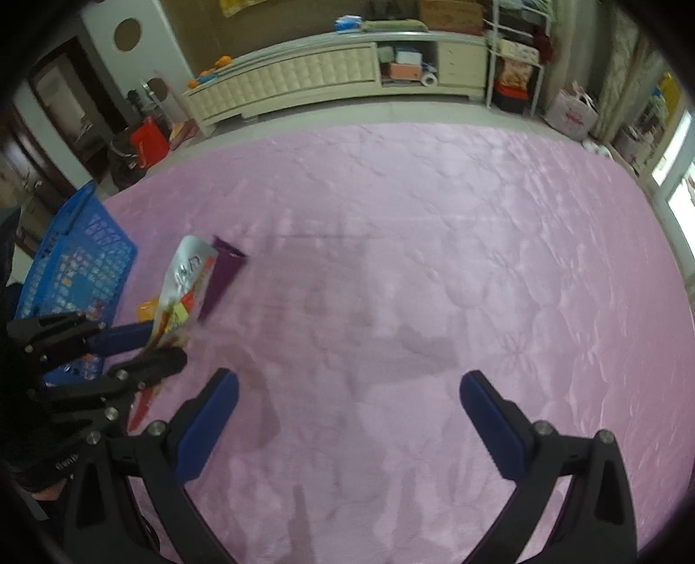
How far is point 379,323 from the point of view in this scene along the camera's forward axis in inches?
7.35

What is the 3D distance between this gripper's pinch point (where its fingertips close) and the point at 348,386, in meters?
0.048

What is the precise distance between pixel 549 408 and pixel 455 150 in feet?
0.909

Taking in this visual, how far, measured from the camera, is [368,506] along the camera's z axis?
13.2 centimetres

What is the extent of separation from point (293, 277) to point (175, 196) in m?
0.266

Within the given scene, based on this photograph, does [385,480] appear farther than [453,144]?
No

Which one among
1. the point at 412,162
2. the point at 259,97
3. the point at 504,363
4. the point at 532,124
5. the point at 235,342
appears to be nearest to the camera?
the point at 504,363

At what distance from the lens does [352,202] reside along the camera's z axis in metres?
0.241

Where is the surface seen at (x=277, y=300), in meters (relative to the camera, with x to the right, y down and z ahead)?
(-0.057, 0.005, 0.207)

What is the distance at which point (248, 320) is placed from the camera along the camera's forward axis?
204 mm

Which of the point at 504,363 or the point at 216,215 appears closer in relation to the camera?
the point at 504,363

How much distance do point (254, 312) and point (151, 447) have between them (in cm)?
15.9

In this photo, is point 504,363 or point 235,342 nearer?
point 504,363

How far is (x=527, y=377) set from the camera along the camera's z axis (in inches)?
5.93

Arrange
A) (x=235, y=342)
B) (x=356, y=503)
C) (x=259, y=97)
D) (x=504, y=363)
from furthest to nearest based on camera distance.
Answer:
(x=259, y=97), (x=235, y=342), (x=504, y=363), (x=356, y=503)

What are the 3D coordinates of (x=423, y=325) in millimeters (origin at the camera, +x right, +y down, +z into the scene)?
(52, 22, 181)

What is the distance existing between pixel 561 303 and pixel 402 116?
117.9 cm

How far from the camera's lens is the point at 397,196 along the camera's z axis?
0.236 metres

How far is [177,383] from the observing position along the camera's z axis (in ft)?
0.616

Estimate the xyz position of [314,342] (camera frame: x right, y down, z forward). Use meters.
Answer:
(-0.025, 0.034, 0.188)

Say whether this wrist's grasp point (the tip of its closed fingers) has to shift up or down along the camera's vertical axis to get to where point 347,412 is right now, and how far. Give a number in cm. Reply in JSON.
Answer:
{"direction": "down", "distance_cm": 4.1}

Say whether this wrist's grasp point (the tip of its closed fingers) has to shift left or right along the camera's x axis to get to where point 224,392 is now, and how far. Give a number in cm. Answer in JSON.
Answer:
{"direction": "left", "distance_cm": 4.8}

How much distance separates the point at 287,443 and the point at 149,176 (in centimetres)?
191.0

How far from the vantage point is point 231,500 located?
0.461ft

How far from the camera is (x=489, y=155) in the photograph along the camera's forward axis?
0.249 m

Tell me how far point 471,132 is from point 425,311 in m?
0.261

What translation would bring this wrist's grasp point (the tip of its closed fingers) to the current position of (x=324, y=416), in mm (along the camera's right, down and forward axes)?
(-17, 45, 35)
